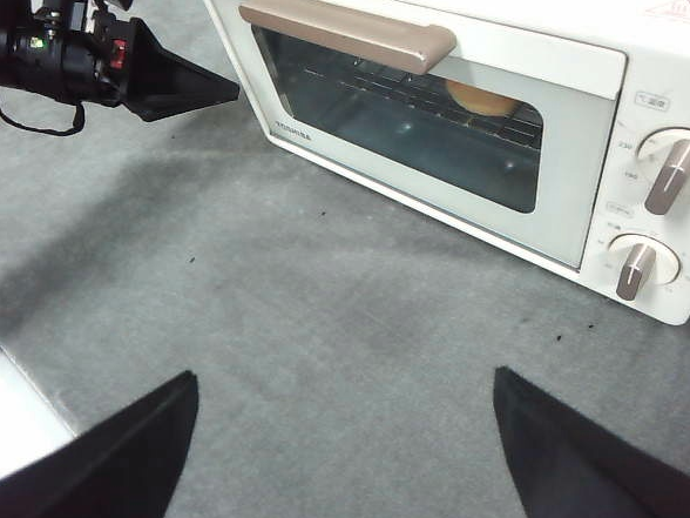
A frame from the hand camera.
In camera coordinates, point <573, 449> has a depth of 9 centimeters.
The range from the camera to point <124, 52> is 42 centimeters.
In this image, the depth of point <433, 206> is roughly 41 centimeters.
